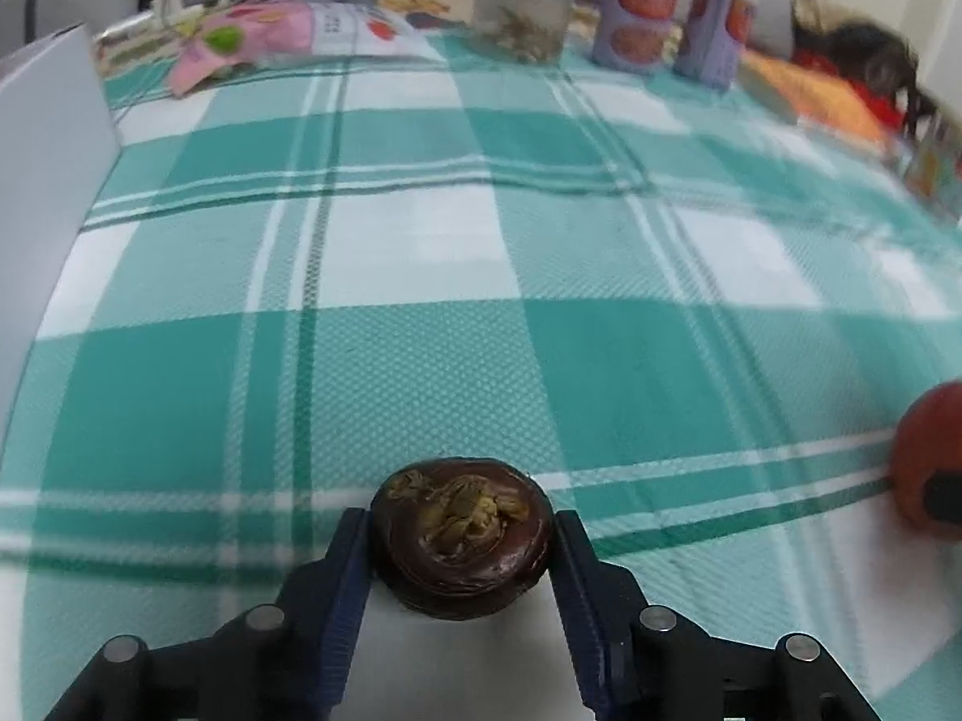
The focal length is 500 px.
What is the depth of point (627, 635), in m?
0.075
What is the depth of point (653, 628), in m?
0.074
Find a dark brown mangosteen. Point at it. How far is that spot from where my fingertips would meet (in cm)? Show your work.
Where the fingertips would meet: at (457, 524), depth ≈ 13.1 cm
Dark brown mangosteen: at (462, 556), depth ≈ 10.8 cm
Forward = object depth − fingertip depth = 10.8 − 13.1 = -2.3 cm
Right of the fingertips ≈ 0.1 cm
Down from the fingertips ≈ 0.2 cm
Straight-line distance = √(forward² + right² + down²) = √((-2.3)² + 0.1² + 0.2²) = 2.3 cm
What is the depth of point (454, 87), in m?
0.303
